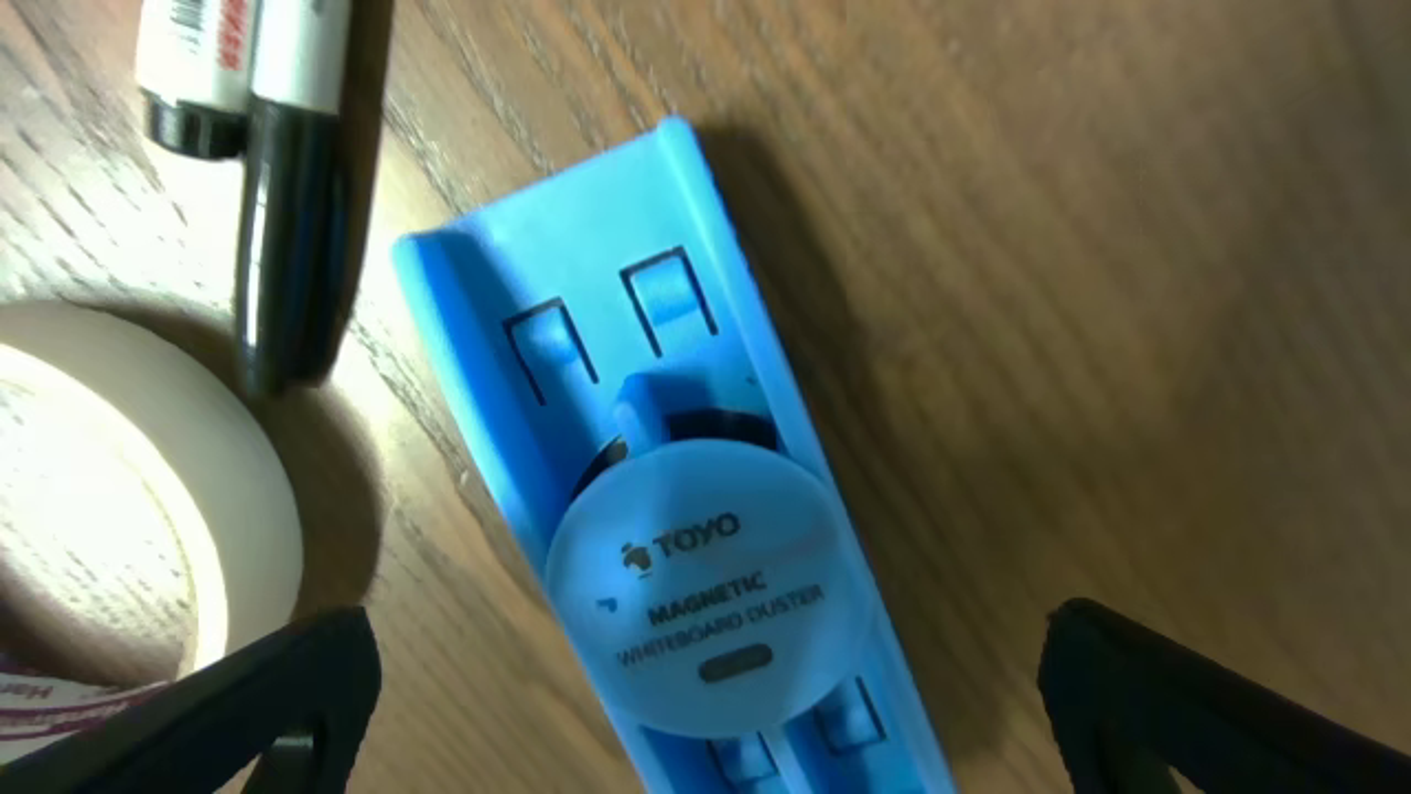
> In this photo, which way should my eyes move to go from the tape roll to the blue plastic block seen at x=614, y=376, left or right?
Right
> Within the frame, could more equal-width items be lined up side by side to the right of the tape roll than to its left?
Yes
